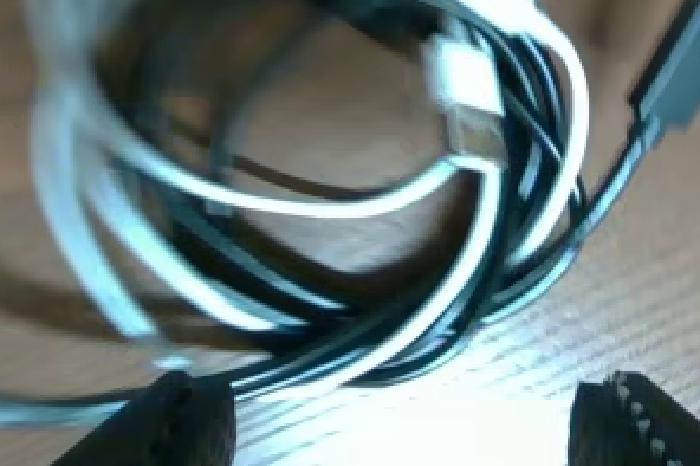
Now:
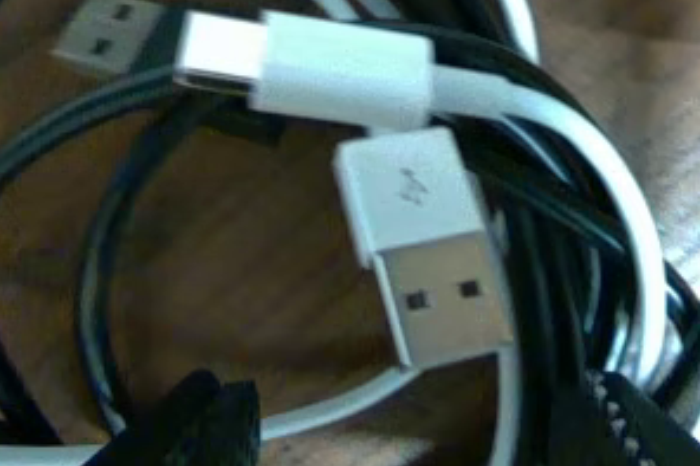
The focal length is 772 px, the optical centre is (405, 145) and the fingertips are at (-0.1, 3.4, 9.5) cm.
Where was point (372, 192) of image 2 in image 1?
[450, 67]
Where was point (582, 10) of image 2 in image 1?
[562, 20]
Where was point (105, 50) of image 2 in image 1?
out of view
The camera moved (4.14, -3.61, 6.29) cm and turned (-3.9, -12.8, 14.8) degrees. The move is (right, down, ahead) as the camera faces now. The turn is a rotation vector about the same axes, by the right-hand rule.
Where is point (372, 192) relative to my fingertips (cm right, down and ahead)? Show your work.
Same point in image 1: (450, 67)
Lens distortion: small
Without the rotation = (450, 67) rotated by (3.9, 12.8, -14.8) degrees = (598, -22)
Shift in x = 598 - 372 = 226 px
Pixels from centre = 598 - 405 = 193 px
Depth = (focal length × move right - pixels from centre × move ahead) / shift = (772 × 4.14 - 193 × 6.29) / 226 = (3196.08 - 1213.97) / 226 = 1982.11 / 226 = 8.8 cm
Right of the camera = (x - centre x) × depth / focal length = (372 - 405) × 8.8 / 772 = -0.4 cm
Down from the camera = (y - centre y) × depth / focal length = (192 - 145) × 8.8 / 772 = 0.5 cm
Offset = (right, down, depth) - fingertips = (-0.4, 0.5, 8.8) - (-0.1, 3.4, 9.5) = (-0.3, -2.9, -0.7) cm
Between the fingers? no
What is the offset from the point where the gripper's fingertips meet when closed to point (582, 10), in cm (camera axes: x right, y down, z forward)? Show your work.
Same point in image 1: (562, 20)
Lens distortion: small
Without the rotation = (562, 20) rotated by (3.9, 12.8, -14.8) degrees = (707, -108)
Shift in x = 707 - 582 = 125 px
Pixels from centre = 707 - 405 = 302 px
Depth = (focal length × move right - pixels from centre × move ahead) / shift = (772 × 4.14 - 302 × 6.29) / 125 = (3196.08 - 1899.58) / 125 = 1296.5 / 125 = 10.4 cm
Right of the camera = (x - centre x) × depth / focal length = (582 - 405) × 10.4 / 772 = 2.4 cm
Down from the camera = (y - centre y) × depth / focal length = (10 - 145) × 10.4 / 772 = -1.8 cm
Offset = (right, down, depth) - fingertips = (2.4, -1.8, 10.4) - (-0.1, 3.4, 9.5) = (2.5, -5.2, 0.9) cm
Between the fingers? no
